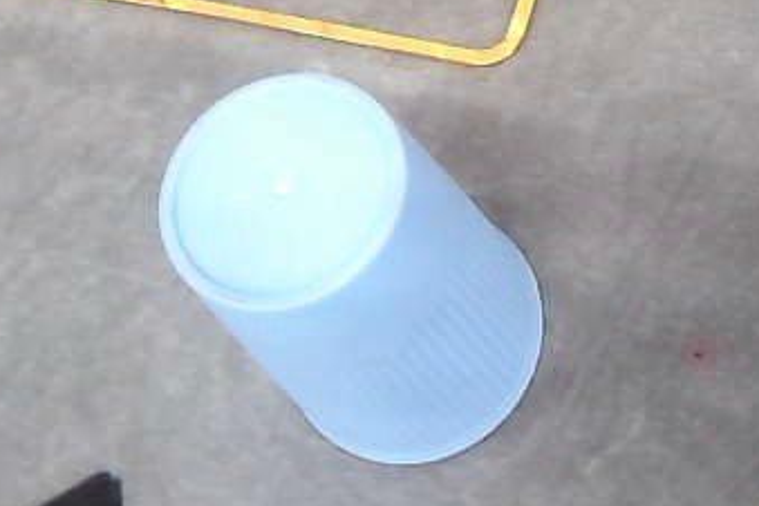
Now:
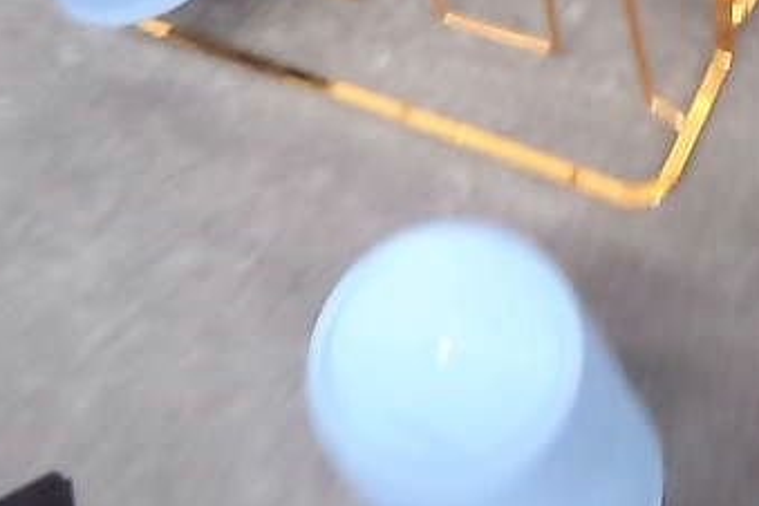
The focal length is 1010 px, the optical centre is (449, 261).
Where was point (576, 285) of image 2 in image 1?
[442, 149]
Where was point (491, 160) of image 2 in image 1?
[349, 47]
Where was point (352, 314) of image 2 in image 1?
[195, 171]
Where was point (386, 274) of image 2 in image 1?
[222, 130]
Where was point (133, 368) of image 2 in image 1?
[37, 298]
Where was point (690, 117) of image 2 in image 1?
out of view
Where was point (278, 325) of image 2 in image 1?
hidden
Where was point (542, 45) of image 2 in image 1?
out of view
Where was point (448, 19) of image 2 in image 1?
out of view
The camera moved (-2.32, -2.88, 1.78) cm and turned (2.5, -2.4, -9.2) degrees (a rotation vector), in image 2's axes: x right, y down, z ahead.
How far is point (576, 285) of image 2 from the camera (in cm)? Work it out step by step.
In image 1: (442, 149)
Lens distortion: small
Without the rotation = (442, 149) rotated by (-2.5, 2.4, 9.2) degrees = (499, 197)
Shift in y = 197 - 285 = -88 px
Pixels from centre = 197 - 261 = -64 px
Depth = (focal length · move down - pixels from centre · move ahead) / shift = (1010 · (-2.88) - (-64) · 1.78) / (-88) = (-2908.8 - (-113.92)) / (-88) = -2794.88 / (-88) = 31.8 cm
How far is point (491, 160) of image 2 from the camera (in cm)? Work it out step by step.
In image 1: (349, 47)
Lens distortion: small
Without the rotation = (349, 47) rotated by (-2.5, 2.4, 9.2) degrees = (424, 83)
Shift in y = 83 - 160 = -77 px
Pixels from centre = 83 - 261 = -178 px
Depth = (focal length · move down - pixels from centre · move ahead) / shift = (1010 · (-2.88) - (-178) · 1.78) / (-77) = (-2908.8 - (-316.84)) / (-77) = -2591.96 / (-77) = 33.7 cm
